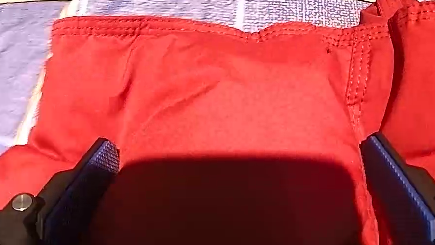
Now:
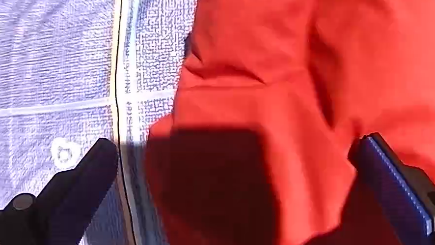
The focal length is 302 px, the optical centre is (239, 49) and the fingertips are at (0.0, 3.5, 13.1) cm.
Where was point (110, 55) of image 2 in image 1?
[28, 101]
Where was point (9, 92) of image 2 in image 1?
out of view
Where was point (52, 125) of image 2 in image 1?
out of view
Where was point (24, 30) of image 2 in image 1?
out of view
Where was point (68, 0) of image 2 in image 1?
[19, 41]
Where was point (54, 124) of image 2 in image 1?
out of view
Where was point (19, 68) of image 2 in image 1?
out of view
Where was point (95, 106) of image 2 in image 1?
[6, 144]
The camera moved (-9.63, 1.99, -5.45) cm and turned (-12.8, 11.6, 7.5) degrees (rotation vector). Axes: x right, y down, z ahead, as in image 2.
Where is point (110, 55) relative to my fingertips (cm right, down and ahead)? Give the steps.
Same point in image 1: (28, 101)
Lens distortion: too large to triangulate
Depth by eye ≈ 21.7 cm
Right of the camera ≈ -10.0 cm
Down from the camera ≈ 0.5 cm
Offset = (right, down, depth) - fingertips = (-10.0, 0.5, 21.7) - (0.0, 3.5, 13.1) = (-10.0, -3.0, 8.6) cm
Between the fingers? no
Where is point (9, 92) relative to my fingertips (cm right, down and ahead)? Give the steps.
Same point in image 1: out of view, so can't triangulate
Depth by eye ≈ 19.9 cm
Right of the camera ≈ -19.6 cm
Down from the camera ≈ 3.7 cm
Offset = (right, down, depth) - fingertips = (-19.6, 3.7, 19.9) - (0.0, 3.5, 13.1) = (-19.6, 0.2, 6.8) cm
Between the fingers? no
